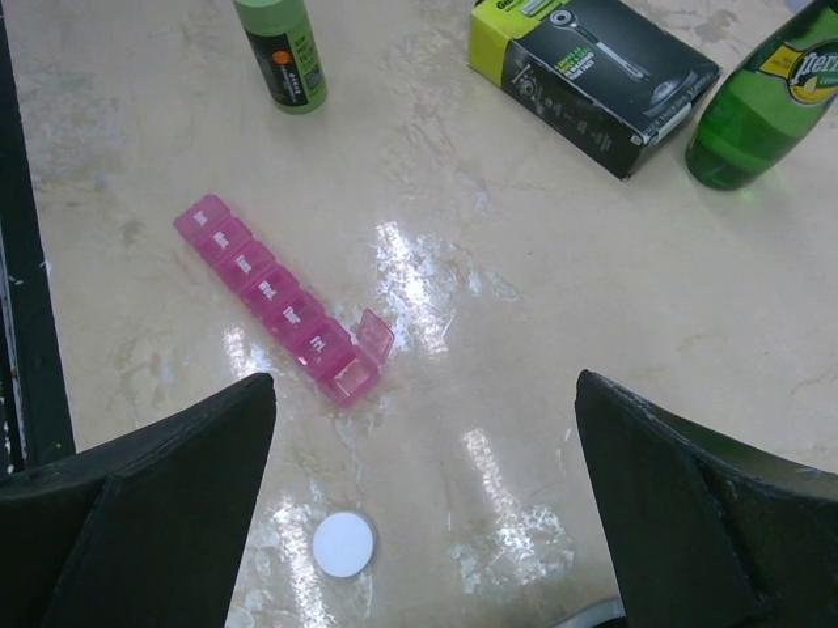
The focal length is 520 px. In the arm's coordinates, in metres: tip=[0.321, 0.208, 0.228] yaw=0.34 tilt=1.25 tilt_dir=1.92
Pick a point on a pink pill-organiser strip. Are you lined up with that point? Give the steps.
Pink pill-organiser strip: pixel (345, 369)
Going straight down, the gripper lands at: (430, 464)
Gap right in the image ≈ -0.058 m
Gap up in the image ≈ 0.060 m
Image right, in the arm's axes = (cos(yaw), sin(yaw)) = (cos(0.34), sin(0.34)) = (0.943, 0.333)
Image up, in the arm's axes = (-sin(yaw), cos(yaw)) = (-0.333, 0.943)
Move = gap right × image right + gap up × image up = -0.058 × (0.943, 0.333) + 0.060 × (-0.333, 0.943) = (-0.075, 0.037) m
Goal = tip + move = (0.321, 0.208) + (-0.075, 0.037) = (0.246, 0.245) m
Length of the move = √((-0.075)² + 0.037²) = 0.084 m
Lined up (within 0.02 m)? 0.084 ≥ 0.02, so no
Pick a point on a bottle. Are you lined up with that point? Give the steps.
Bottle: pixel (773, 101)
Going straight down, the gripper lands at: (430, 464)
Gap right in the image ≈ 0.222 m
Gap up in the image ≈ 0.217 m
Image right, in the arm's axes = (cos(yaw), sin(yaw)) = (cos(0.34), sin(0.34)) = (0.943, 0.333)
Image up, in the arm's axes = (-sin(yaw), cos(yaw)) = (-0.333, 0.943)
Move = gap right × image right + gap up × image up = 0.222 × (0.943, 0.333) + 0.217 × (-0.333, 0.943) = (0.137, 0.279) m
Goal = tip + move = (0.321, 0.208) + (0.137, 0.279) = (0.458, 0.487) m
Length of the move = √(0.137² + 0.279²) = 0.311 m
Lined up (within 0.02 m)? 0.311 ≥ 0.02, so no
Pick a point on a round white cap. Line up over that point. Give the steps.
Round white cap: pixel (345, 539)
Going straight down, the gripper lands at: (430, 464)
Gap right in the image ≈ -0.054 m
Gap up in the image ≈ -0.048 m
Image right, in the arm's axes = (cos(yaw), sin(yaw)) = (cos(0.34), sin(0.34)) = (0.943, 0.333)
Image up, in the arm's axes = (-sin(yaw), cos(yaw)) = (-0.333, 0.943)
Move = gap right × image right + gap up × image up = -0.054 × (0.943, 0.333) + (-0.048) × (-0.333, 0.943) = (-0.035, -0.063) m
Goal = tip + move = (0.321, 0.208) + (-0.035, -0.063) = (0.286, 0.145) m
Length of the move = √((-0.035)² + (-0.063)²) = 0.072 m
Already lined up (within 0.02 m)? 0.072 ≥ 0.02, so no
